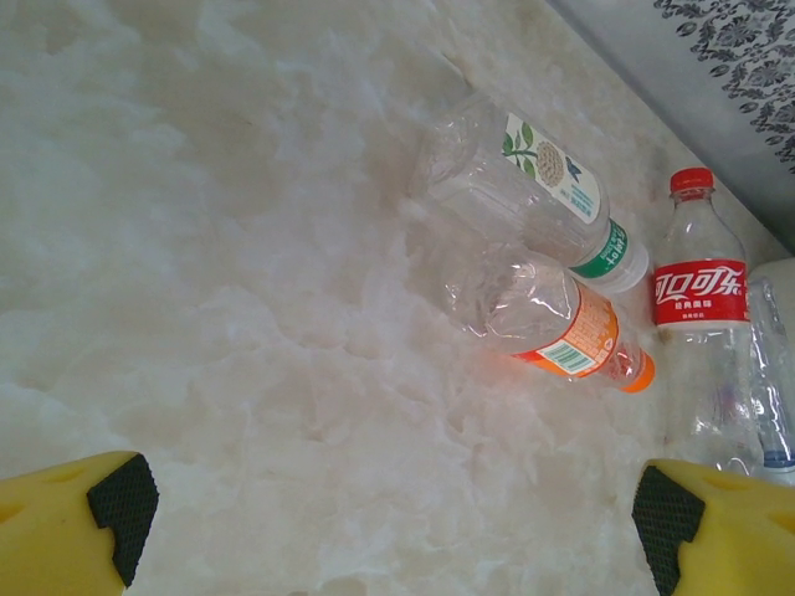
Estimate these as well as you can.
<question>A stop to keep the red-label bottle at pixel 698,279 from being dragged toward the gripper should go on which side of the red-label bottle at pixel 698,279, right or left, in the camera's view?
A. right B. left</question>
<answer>B.</answer>
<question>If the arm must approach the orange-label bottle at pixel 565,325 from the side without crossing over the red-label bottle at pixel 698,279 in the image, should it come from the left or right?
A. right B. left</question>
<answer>B.</answer>
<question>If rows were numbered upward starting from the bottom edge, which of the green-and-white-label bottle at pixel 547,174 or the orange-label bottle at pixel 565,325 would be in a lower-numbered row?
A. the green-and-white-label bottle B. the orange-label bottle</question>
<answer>B.</answer>
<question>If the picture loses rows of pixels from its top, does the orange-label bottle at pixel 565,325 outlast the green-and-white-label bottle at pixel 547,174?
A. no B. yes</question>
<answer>B.</answer>
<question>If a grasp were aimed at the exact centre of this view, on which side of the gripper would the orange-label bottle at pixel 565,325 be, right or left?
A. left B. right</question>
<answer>B.</answer>
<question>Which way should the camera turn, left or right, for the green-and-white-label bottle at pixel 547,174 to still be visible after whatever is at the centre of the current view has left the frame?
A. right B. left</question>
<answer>A.</answer>
